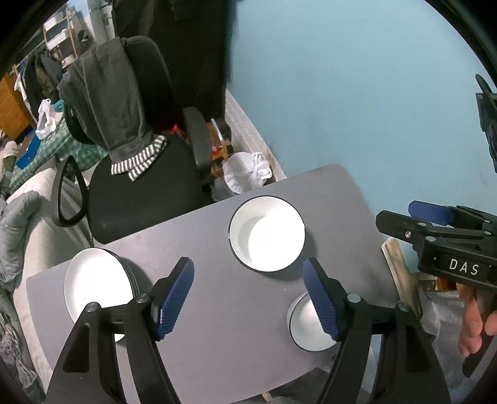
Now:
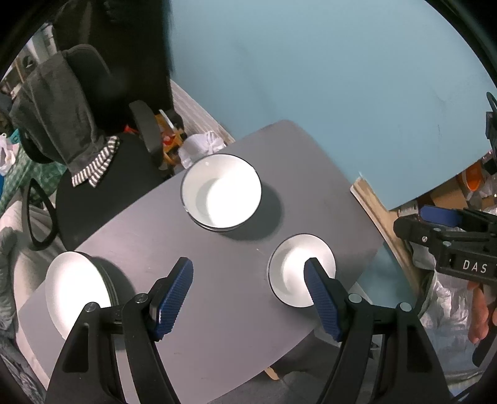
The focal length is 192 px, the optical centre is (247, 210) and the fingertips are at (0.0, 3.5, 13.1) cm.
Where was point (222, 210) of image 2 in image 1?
[262, 249]
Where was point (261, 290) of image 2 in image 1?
[277, 327]
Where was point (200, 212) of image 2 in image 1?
[241, 246]
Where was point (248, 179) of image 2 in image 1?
[293, 226]
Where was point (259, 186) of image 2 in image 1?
[303, 237]
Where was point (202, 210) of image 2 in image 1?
[243, 244]
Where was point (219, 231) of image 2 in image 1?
[255, 270]
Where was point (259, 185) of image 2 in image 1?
[303, 236]
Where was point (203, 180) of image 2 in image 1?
[251, 216]
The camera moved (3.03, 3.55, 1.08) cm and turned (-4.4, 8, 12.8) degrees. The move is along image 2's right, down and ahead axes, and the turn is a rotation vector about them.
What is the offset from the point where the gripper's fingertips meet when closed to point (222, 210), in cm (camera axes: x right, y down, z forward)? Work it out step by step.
In image 1: (262, 249)
Lens distortion: small
Without the rotation = (262, 249) rotated by (4.4, -8, -12.8) degrees = (242, 233)
Parallax in y = 233 − 210 = 23 px
Pixels from centre = 233 − 210 = 23 px
Depth = (focal length × move down − pixels from centre × move ahead) ÷ parallax = (192 × 3.55 − 23 × 1.08) ÷ 23 = (681.6 − 24.84) ÷ 23 = 656.76 ÷ 23 = 28.6 cm
Right of the camera = (x − centre x) × depth ÷ focal length = (222 − 247) × 28.6 ÷ 192 = -3.7 cm
Down from the camera = (y − centre y) × depth ÷ focal length = (210 − 210) × 28.6 ÷ 192 = 0.0 cm
From the fingertips = (right, down, depth) − fingertips = (-3.7, 0.0, 28.6) − (0.0, 3.5, 13.1) = (-3.7, -3.5, 15.5) cm
Between the fingers? no
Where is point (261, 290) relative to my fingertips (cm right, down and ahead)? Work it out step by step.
In image 1: (277, 327)
Lens distortion: too large to triangulate
Depth ≈ 28.9 cm
Right of the camera ≈ 2.1 cm
Down from the camera ≈ 12.9 cm
From the fingertips = (right, down, depth) − fingertips = (2.1, 12.9, 28.9) − (0.0, 3.5, 13.1) = (2.1, 9.4, 15.8) cm
Between the fingers? no
